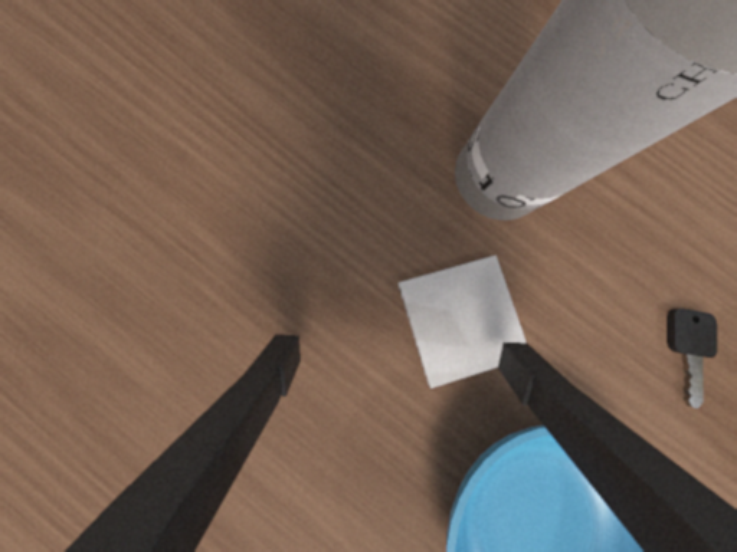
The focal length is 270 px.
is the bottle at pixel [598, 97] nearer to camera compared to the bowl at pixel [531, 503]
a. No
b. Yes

b

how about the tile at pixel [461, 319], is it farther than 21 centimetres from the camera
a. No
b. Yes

a

